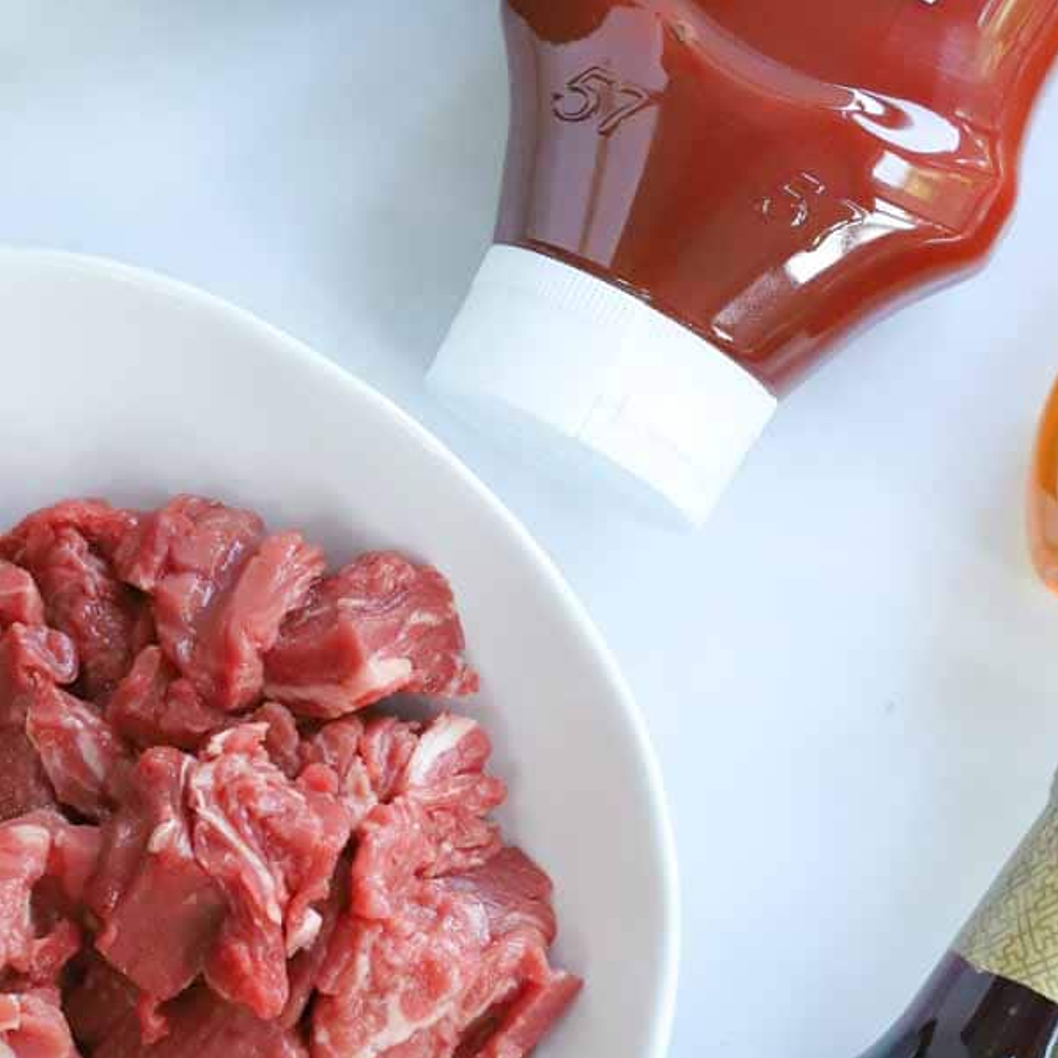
The raw beef cube at (262, 862) and the white bottle cap at (600, 377) are 105 mm apart.
From the viewpoint of this photo, the white bottle cap at (600, 377) is 712 mm away.
From pixel (453, 772) to pixel (722, 706) it is 83 mm.
The estimated distance from pixel (480, 154) to pixel (853, 269) is 79 mm.
From the lens, the raw beef cube at (262, 862) is about 667 mm away.
